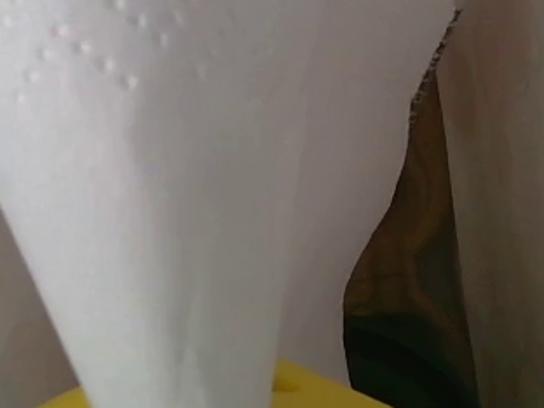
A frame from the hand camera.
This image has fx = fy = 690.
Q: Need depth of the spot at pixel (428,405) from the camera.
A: Around 203 mm.
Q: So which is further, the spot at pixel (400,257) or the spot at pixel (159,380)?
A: The spot at pixel (400,257).
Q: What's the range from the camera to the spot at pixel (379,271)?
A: Around 295 mm.
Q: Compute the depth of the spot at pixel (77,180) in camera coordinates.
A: Around 46 mm.
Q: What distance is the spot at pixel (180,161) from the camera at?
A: Around 47 mm.
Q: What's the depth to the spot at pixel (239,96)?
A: Around 49 mm.
